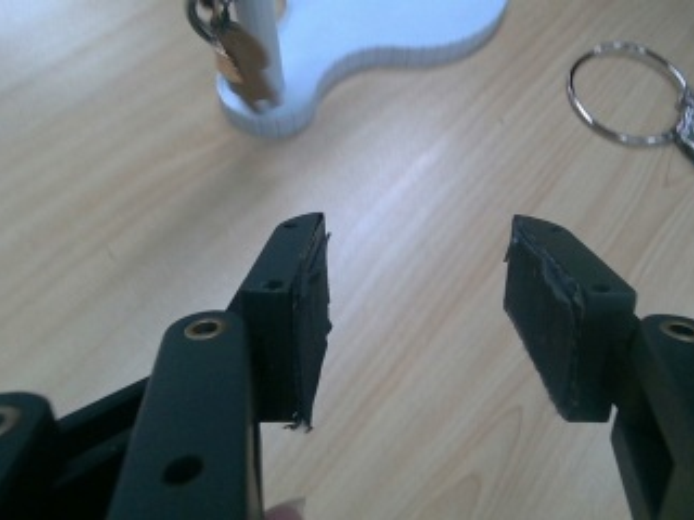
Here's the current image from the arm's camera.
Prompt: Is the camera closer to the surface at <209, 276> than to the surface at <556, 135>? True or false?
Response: True.

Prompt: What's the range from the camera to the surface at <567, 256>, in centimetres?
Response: 8.7 cm.

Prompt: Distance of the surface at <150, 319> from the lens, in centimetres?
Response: 24.1 cm.

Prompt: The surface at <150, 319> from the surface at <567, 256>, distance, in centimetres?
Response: 20.9 cm.

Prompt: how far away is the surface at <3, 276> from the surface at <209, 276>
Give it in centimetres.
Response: 9.9 cm.

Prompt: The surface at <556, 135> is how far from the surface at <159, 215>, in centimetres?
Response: 24.6 cm.

